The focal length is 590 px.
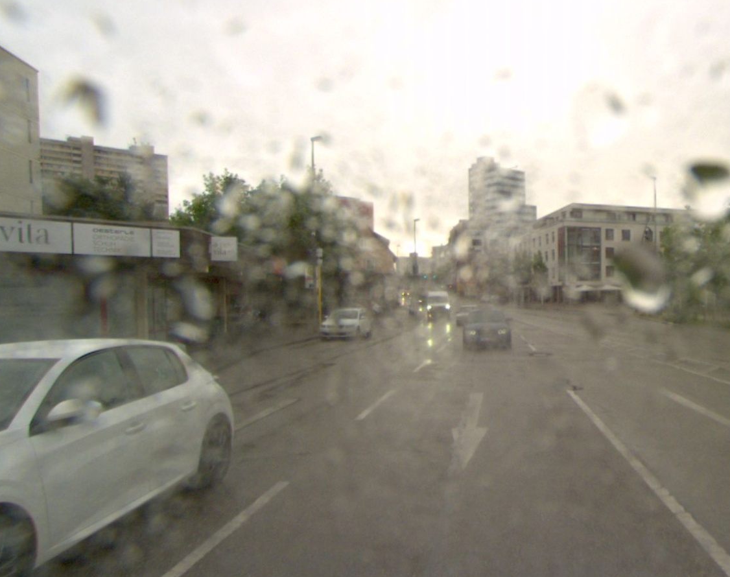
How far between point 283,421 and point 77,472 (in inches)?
215

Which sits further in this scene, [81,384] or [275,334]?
[275,334]

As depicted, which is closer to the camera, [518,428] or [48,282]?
[518,428]

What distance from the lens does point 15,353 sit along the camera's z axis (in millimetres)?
17715

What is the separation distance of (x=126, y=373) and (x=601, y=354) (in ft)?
48.9

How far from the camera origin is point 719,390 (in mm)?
9451

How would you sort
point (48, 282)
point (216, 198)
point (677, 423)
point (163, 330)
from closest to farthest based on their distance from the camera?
point (677, 423)
point (48, 282)
point (163, 330)
point (216, 198)

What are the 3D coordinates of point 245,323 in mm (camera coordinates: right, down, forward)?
(-5868, 1944, 33617)

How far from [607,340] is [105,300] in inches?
670

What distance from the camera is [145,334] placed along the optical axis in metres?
21.6

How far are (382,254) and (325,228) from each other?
34.1 m

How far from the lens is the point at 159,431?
200 inches

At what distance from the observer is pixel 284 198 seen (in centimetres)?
4591

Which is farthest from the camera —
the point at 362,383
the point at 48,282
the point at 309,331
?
the point at 309,331

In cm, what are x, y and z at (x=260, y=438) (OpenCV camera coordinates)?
(-130, 205, 847)

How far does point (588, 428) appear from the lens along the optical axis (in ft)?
24.1

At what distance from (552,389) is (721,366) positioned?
5.15 meters

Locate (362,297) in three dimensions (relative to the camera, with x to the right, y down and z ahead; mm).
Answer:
(347, 880, 53934)

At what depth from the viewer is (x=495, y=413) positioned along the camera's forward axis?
8.90 meters

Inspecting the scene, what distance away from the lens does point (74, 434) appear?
399 cm

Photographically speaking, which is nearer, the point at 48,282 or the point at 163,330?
the point at 48,282

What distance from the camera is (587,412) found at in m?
8.33

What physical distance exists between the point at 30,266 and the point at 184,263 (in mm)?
3688
